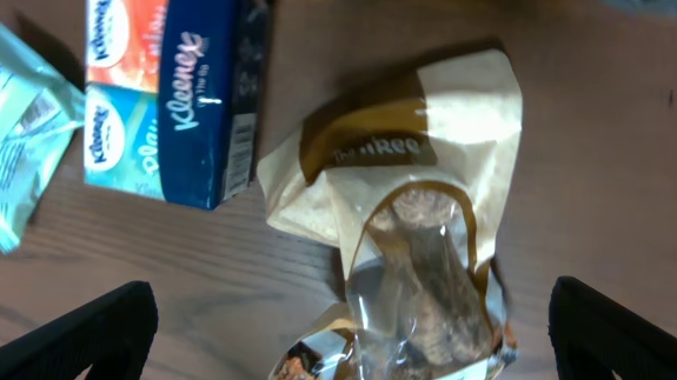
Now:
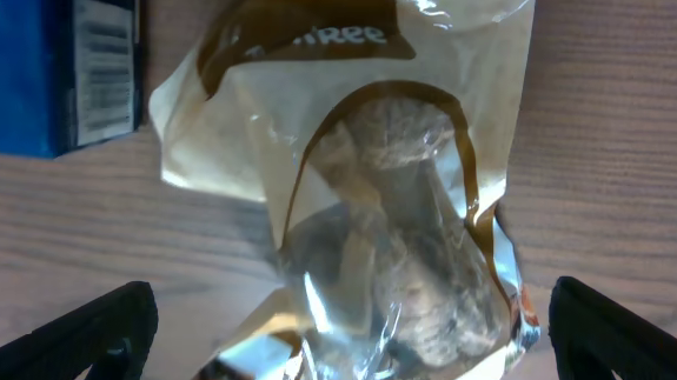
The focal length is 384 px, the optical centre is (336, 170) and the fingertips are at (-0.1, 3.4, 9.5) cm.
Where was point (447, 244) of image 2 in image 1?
[451, 283]
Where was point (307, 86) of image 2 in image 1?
[369, 183]
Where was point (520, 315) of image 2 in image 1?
[503, 340]
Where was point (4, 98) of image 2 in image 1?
[191, 175]
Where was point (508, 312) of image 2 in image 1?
[490, 336]
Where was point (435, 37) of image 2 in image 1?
[451, 149]
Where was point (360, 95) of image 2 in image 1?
[400, 189]
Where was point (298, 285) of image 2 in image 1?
[355, 303]
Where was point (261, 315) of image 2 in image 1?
[328, 318]
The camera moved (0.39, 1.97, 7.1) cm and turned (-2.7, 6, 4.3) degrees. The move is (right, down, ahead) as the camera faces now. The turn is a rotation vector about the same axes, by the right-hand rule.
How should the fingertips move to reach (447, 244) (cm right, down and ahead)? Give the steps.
In image 1: (451, 283)
Lens distortion: small
With the camera's turn undone = (451, 283) rotated by (2.7, -6, -4.3) degrees = (414, 254)
Disparity in x = 414 − 447 = -33 px
Pixels from centre = 414 − 336 = 78 px
Depth = (focal length × move right − pixels from centre × move ahead) ÷ disparity = (384 × 0.39 − 78 × 7.1) ÷ (-33) = (149.76 − 553.8) ÷ (-33) = -404.04 ÷ (-33) = 12.2 cm
Right of the camera = (x − centre x) × depth ÷ focal length = (447 − 336) × 12.2 ÷ 384 = 3.5 cm
Down from the camera = (y − centre y) × depth ÷ focal length = (244 − 170) × 12.2 ÷ 384 = 2.4 cm
From the fingertips = (right, down, depth) − fingertips = (3.5, 2.4, 12.2) − (-0.1, 3.4, 9.5) = (3.6, -1.0, 2.7) cm
Between the fingers? no
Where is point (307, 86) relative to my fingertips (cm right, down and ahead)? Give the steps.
In image 1: (369, 183)
Lens distortion: small
With the camera's turn undone = (369, 183) rotated by (2.7, -6, -4.3) degrees = (329, 164)
Disparity in y = 164 − 86 = 78 px
Pixels from centre = 164 − 170 = -6 px
Depth = (focal length × move down − pixels from centre × move ahead) ÷ disparity = (384 × 1.97 − (-6) × 7.1) ÷ 78 = (756.48 − (-42.6)) ÷ 78 = 799.08 ÷ 78 = 10.2 cm
Right of the camera = (x − centre x) × depth ÷ focal length = (307 − 336) × 10.2 ÷ 384 = -0.8 cm
Down from the camera = (y − centre y) × depth ÷ focal length = (86 − 170) × 10.2 ÷ 384 = -2.2 cm
From the fingertips = (right, down, depth) − fingertips = (-0.8, -2.2, 10.2) − (-0.1, 3.4, 9.5) = (-0.7, -5.6, 0.7) cm
Between the fingers? no
